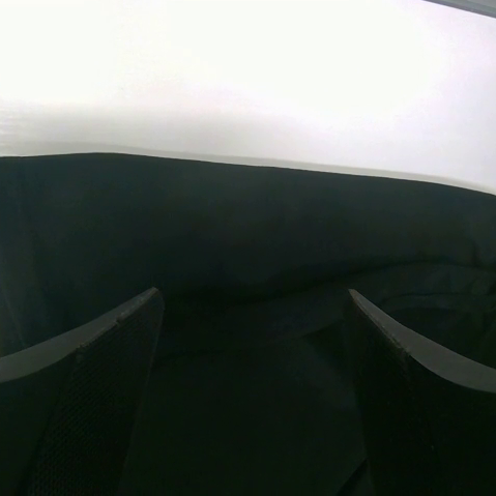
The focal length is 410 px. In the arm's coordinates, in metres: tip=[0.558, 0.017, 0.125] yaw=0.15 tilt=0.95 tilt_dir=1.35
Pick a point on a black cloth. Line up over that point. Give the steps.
Black cloth: at (253, 252)
Spot straight below the gripper: (180, 276)
Gap right in the image ≈ 0.047 m
Gap up in the image ≈ 0.014 m
Image right, in the arm's axes = (cos(yaw), sin(yaw)) = (cos(0.15), sin(0.15)) = (0.989, 0.149)
Image up, in the arm's axes = (-sin(yaw), cos(yaw)) = (-0.149, 0.989)
Move = gap right × image right + gap up × image up = 0.047 × (0.989, 0.149) + 0.014 × (-0.149, 0.989) = (0.044, 0.021) m
Target = tip + move = (0.558, 0.017) + (0.044, 0.021) = (0.602, 0.038) m
Distance to move = √(0.044² + 0.021²) = 0.049 m
Lined up to begin with (within 0.02 m)? 0.049 ≥ 0.02, so no
